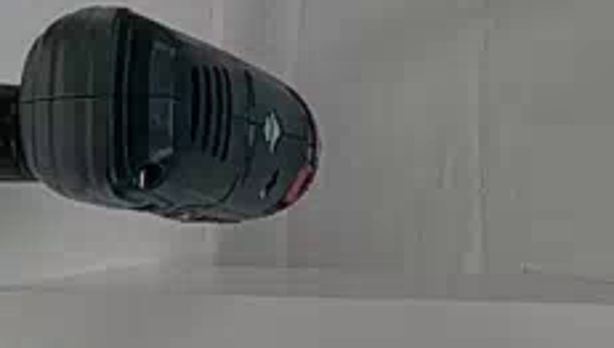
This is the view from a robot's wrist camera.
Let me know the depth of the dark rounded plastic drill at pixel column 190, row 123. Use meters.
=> roughly 0.122 m
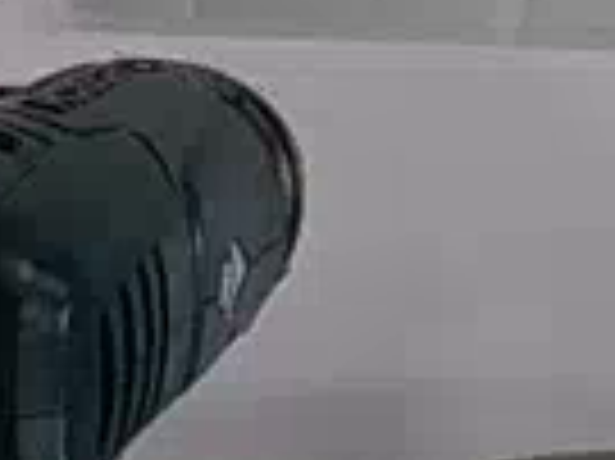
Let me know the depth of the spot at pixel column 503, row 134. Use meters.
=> roughly 0.334 m
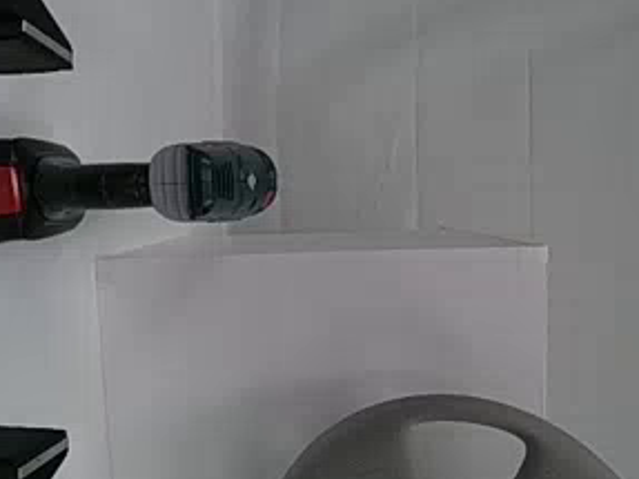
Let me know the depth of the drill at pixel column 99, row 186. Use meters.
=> roughly 0.287 m
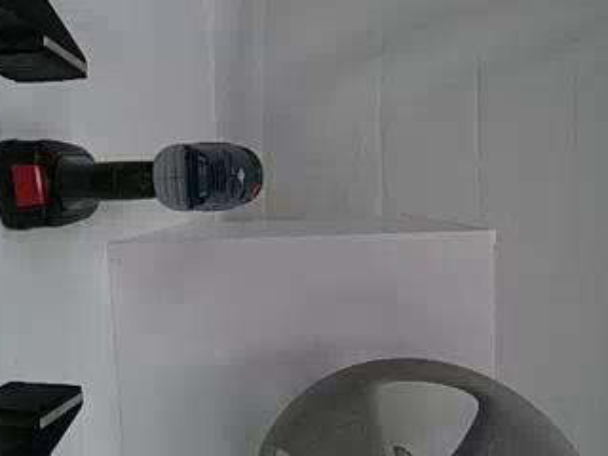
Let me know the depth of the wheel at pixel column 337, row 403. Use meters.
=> roughly 0.335 m
